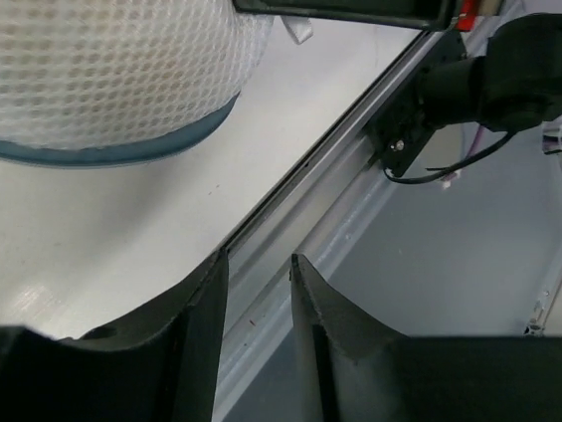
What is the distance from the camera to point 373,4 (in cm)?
15.0

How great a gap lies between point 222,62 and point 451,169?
0.337 meters

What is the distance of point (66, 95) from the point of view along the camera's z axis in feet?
0.412

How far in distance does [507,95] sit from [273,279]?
0.245m

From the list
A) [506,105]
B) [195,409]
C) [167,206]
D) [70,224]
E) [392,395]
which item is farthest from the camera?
[506,105]

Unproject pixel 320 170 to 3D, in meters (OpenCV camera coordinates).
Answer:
(0.036, -0.036, 0.352)

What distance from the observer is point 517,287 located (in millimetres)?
633

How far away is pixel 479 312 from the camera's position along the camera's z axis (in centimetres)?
55.7

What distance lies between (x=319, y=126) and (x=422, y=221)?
0.189 metres

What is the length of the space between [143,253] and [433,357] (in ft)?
0.824

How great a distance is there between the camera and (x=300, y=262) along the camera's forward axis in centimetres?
13.3

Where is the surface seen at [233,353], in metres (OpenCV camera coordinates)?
(-0.038, 0.113, 0.306)

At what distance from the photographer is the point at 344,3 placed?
148 millimetres

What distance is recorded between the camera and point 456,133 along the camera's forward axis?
0.486 metres

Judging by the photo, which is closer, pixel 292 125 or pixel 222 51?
pixel 222 51

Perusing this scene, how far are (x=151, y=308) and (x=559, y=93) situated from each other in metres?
0.339

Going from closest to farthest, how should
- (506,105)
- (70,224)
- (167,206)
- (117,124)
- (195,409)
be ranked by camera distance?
(195,409) < (117,124) < (70,224) < (167,206) < (506,105)

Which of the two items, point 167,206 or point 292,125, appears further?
point 292,125

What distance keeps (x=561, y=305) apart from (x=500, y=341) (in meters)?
0.919

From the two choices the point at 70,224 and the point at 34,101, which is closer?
the point at 34,101

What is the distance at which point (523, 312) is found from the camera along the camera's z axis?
0.653 metres

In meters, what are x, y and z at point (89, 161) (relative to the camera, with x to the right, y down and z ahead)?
(-0.074, -0.019, 0.148)

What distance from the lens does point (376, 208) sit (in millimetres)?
402
